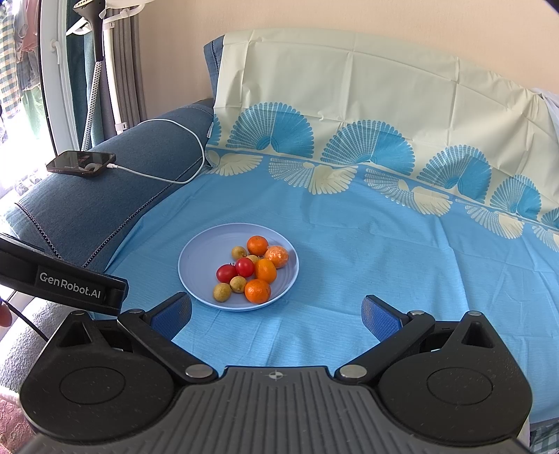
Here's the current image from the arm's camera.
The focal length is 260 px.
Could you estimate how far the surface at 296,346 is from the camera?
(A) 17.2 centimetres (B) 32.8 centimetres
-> (B) 32.8 centimetres
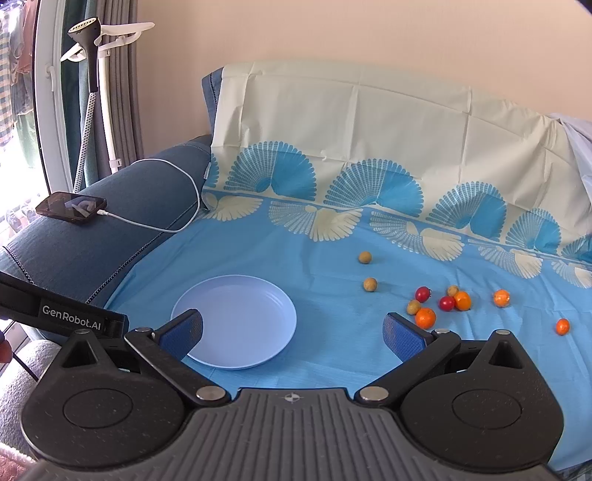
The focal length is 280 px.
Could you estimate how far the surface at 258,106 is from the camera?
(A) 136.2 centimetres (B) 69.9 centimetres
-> (B) 69.9 centimetres
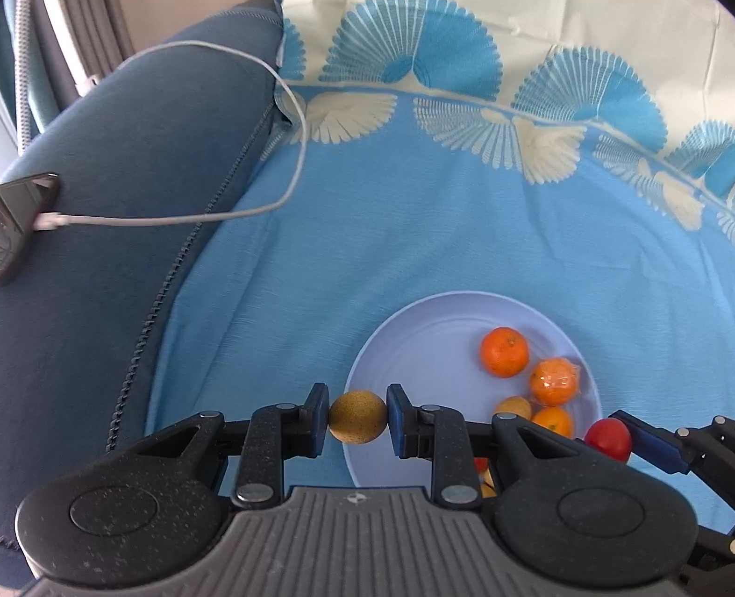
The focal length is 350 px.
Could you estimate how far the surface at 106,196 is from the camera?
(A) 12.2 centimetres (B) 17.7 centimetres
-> (B) 17.7 centimetres
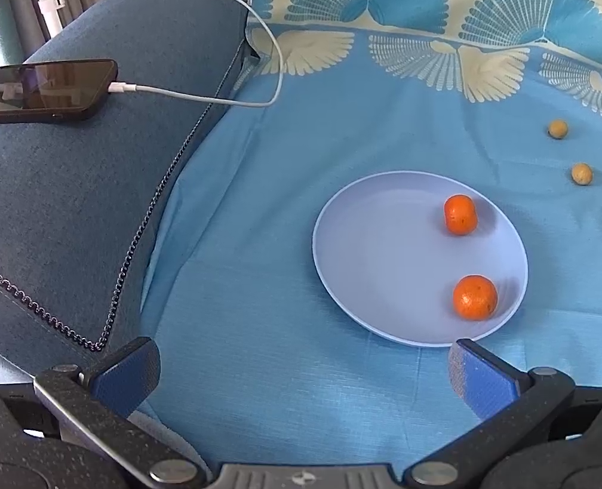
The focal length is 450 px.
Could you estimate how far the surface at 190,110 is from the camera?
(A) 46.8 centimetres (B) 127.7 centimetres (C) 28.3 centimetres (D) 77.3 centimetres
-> (A) 46.8 centimetres
